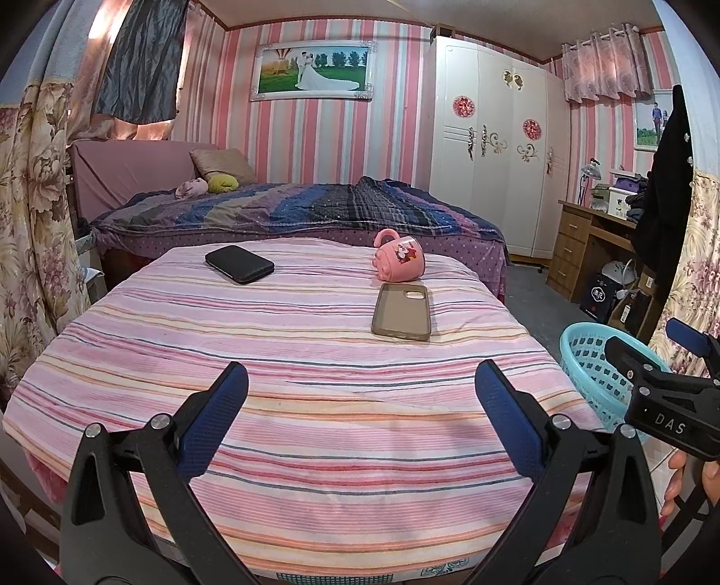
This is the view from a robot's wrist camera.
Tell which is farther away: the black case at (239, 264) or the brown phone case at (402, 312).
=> The black case.
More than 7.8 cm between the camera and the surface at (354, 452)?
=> Yes.
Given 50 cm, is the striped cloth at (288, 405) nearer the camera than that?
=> Yes.
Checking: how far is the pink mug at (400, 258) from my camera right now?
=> Around 46.1 cm.
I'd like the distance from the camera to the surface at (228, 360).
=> Around 26.6 cm.
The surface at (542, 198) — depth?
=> Around 224.7 cm.
